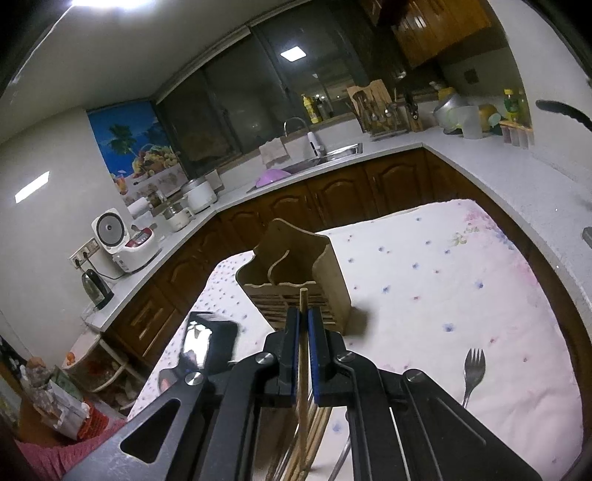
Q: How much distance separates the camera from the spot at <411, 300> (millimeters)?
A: 333 millimeters
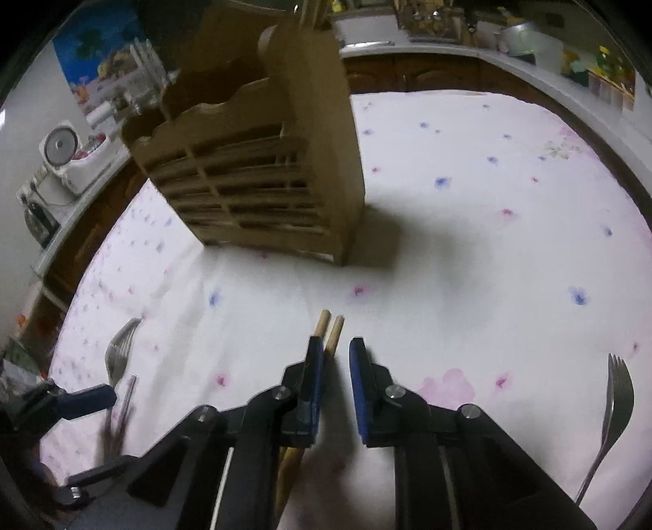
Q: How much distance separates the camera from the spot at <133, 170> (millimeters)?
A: 773 millimeters
